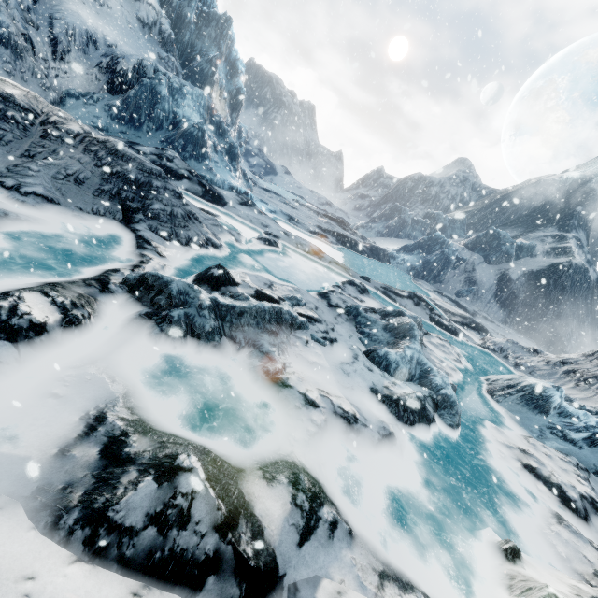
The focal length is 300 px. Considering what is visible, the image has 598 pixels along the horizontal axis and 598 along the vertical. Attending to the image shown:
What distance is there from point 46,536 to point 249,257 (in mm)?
9579

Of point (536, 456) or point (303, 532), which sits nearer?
point (303, 532)

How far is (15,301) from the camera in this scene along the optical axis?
3.81 metres

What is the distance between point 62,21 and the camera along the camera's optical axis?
18141 mm

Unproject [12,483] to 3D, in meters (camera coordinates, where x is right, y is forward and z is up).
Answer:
(-2.47, 2.58, -1.59)

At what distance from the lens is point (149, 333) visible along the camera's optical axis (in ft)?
16.3

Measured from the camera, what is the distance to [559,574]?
473 cm

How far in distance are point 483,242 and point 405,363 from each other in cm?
4056

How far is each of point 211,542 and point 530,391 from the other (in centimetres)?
1172

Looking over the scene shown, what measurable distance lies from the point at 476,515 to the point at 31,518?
6.53 m

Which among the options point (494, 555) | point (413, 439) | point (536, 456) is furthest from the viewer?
point (536, 456)

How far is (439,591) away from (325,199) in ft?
245

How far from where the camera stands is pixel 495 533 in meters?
5.02

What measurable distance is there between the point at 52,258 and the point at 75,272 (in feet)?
2.04

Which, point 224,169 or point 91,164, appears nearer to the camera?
point 91,164

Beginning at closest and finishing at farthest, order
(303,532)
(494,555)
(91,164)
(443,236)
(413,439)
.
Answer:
(303,532) < (494,555) < (413,439) < (91,164) < (443,236)

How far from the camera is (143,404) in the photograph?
3.89 meters

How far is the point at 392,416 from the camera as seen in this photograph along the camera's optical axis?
6383mm

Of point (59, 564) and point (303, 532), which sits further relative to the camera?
point (303, 532)

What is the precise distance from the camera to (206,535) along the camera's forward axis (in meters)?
2.62

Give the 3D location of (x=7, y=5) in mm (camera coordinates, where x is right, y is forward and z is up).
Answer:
(-15195, 15609, 15341)

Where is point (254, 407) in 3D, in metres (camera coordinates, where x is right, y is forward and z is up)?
(-0.73, 4.95, -1.80)

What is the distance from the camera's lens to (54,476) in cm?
270
